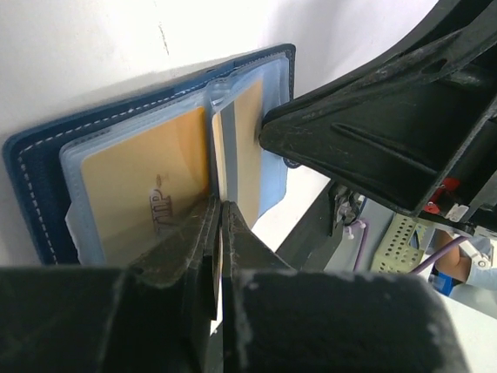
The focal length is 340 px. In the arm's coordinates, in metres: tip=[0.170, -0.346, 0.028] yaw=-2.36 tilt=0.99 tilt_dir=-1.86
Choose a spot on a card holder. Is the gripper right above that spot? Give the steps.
Card holder: at (31, 151)
Spot straight below the gripper: (191, 190)
Offset right in the picture ≈ -0.064 m
Offset up in the picture ≈ 0.045 m
Picture right, in the arm's axes = (cos(yaw), sin(yaw)) = (cos(-2.36), sin(-2.36)) = (-0.710, -0.704)
Picture up, in the arm's axes = (-sin(yaw), cos(yaw)) = (0.704, -0.710)
Move = offset right × picture right + offset up × picture up = -0.064 × (-0.710, -0.704) + 0.045 × (0.704, -0.710) = (0.077, 0.013) m
Target = tip + move = (0.170, -0.346) + (0.077, 0.013) = (0.247, -0.333) m
Length of the move = √(0.077² + 0.013²) = 0.078 m
Lined up (within 0.02 m)? 0.078 ≥ 0.02, so no
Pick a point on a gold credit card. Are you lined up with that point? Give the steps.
Gold credit card: at (147, 180)
Spot straight below the gripper: (191, 190)
Offset right in the picture ≈ -0.031 m
Offset up in the picture ≈ 0.023 m
Picture right, in the arm's axes = (cos(yaw), sin(yaw)) = (cos(-2.36), sin(-2.36)) = (-0.710, -0.704)
Picture up, in the arm's axes = (-sin(yaw), cos(yaw)) = (0.704, -0.710)
Move = offset right × picture right + offset up × picture up = -0.031 × (-0.710, -0.704) + 0.023 × (0.704, -0.710) = (0.038, 0.005) m
Target = tip + move = (0.170, -0.346) + (0.038, 0.005) = (0.208, -0.341) m
Length of the move = √(0.038² + 0.005²) = 0.038 m
Lined up (within 0.02 m)? 0.038 ≥ 0.02, so no
